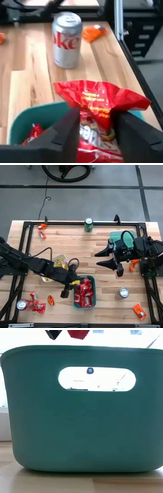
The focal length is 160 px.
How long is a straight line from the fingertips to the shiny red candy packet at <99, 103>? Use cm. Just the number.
1.5
